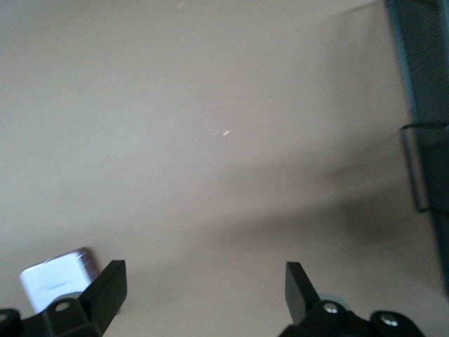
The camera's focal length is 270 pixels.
> Along the approach vector, what's the offset from the TCP to the small pale phone, in m? Return JSON.
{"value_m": 0.127}
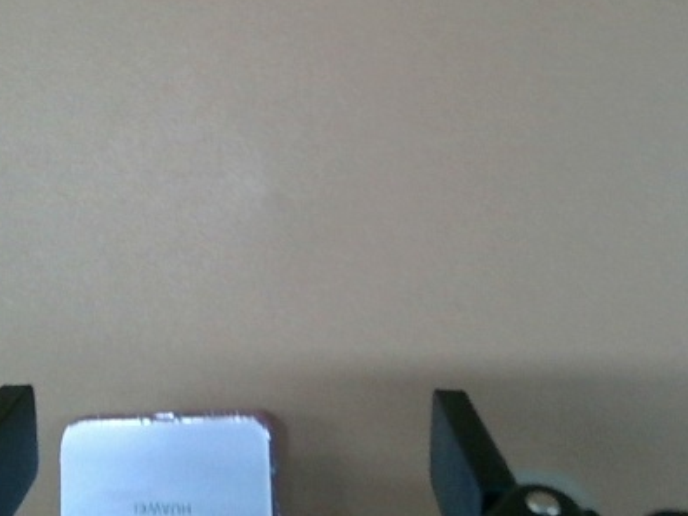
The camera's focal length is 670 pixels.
> Along the approach vector, what's the offset from the TCP to the small pale phone, in m? Return JSON.
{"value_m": 0.057}
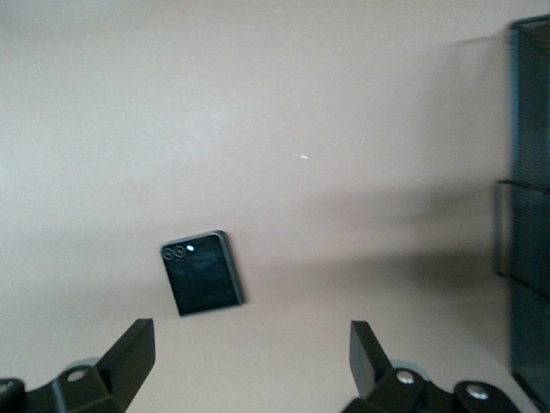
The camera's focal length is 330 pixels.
> Along the approach vector, what's the offset from the TCP to the small black phone, in m? Return JSON.
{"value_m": 0.188}
